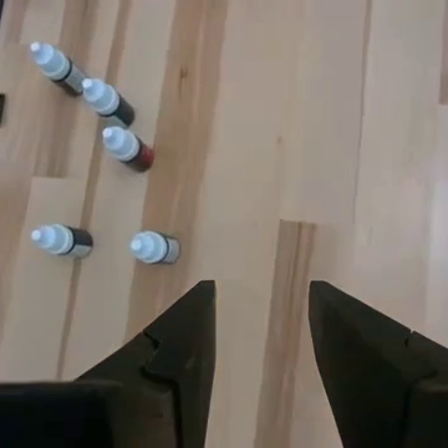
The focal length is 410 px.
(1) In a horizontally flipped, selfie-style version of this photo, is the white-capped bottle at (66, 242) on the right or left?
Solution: Right.
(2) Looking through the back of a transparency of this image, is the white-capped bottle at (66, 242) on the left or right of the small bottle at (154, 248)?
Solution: Right.
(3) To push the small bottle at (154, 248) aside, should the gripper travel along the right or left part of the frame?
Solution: Left.
